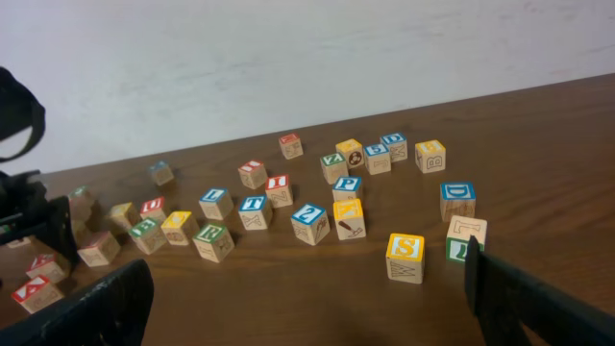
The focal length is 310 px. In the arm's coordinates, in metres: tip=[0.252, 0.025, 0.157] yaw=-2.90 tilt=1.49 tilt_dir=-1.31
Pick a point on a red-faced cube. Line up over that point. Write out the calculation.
Red-faced cube: pixel (279, 191)
Spot straight below the gripper: below the image
Gap right in the image ≈ -0.064 m
Gap up in the image ≈ 0.273 m
Image right, in the arm's axes = (cos(yaw), sin(yaw)) = (cos(-2.90), sin(-2.90)) = (-0.971, -0.239)
Image up, in the arm's axes = (-sin(yaw), cos(yaw)) = (0.239, -0.971)
Move = gap right * image right + gap up * image up = -0.064 * (-0.971, -0.239) + 0.273 * (0.239, -0.971) = (0.127, -0.250) m
Goal = tip + move = (0.252, 0.025) + (0.127, -0.250) = (0.379, -0.225) m
Length of the move = sqrt(0.127^2 + (-0.250)^2) = 0.280 m
Lined up before moving (within 0.02 m)? 0.280 >= 0.02, so no
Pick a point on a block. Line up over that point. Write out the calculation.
Block: pixel (406, 245)
Spot straight below the gripper: below the image
Gap right in the image ≈ 0.064 m
Gap up in the image ≈ 0.145 m
Image right, in the arm's axes = (cos(yaw), sin(yaw)) = (cos(-2.90), sin(-2.90)) = (-0.971, -0.239)
Image up, in the arm's axes = (-sin(yaw), cos(yaw)) = (0.239, -0.971)
Move = gap right * image right + gap up * image up = 0.064 * (-0.971, -0.239) + 0.145 * (0.239, -0.971) = (-0.027, -0.156) m
Goal = tip + move = (0.252, 0.025) + (-0.027, -0.156) = (0.225, -0.131) m
Length of the move = sqrt((-0.027)^2 + (-0.156)^2) = 0.158 m
Lined up before moving (within 0.02 m)? 0.158 >= 0.02, so no
